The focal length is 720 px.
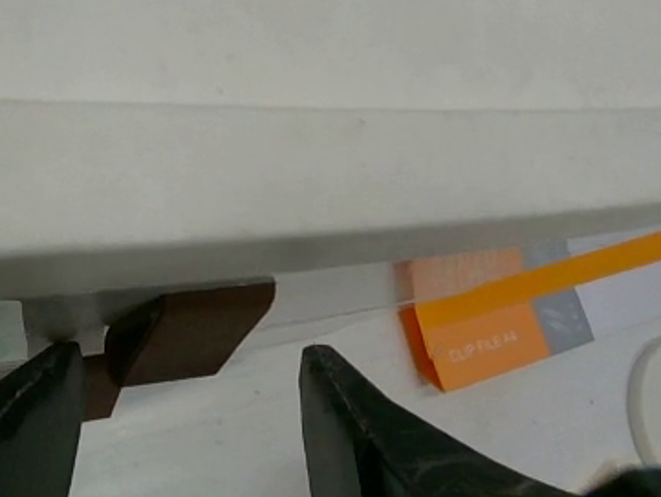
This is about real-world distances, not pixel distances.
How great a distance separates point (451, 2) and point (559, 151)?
0.031 meters

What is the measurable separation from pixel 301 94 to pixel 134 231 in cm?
4.1

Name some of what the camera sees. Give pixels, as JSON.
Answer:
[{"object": "brown handle", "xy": [185, 332]}]

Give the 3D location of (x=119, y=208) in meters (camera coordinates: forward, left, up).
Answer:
(0.069, 0.021, 0.004)

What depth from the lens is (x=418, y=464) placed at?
3.35 inches

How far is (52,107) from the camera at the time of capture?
0.068m

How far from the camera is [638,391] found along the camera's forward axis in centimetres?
49.4

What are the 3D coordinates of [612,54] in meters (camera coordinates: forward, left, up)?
(0.143, -0.051, 0.036)

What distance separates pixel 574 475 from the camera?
17.76 inches

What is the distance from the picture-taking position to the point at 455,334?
411mm

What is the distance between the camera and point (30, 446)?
0.332ft

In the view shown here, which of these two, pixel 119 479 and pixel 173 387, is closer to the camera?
pixel 119 479

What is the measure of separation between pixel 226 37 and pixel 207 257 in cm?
3.6

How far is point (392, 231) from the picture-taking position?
9.2 cm

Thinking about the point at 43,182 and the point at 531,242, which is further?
the point at 531,242

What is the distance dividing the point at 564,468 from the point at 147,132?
0.429 m

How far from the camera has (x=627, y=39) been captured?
0.147m

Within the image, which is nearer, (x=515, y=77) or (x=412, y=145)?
(x=412, y=145)
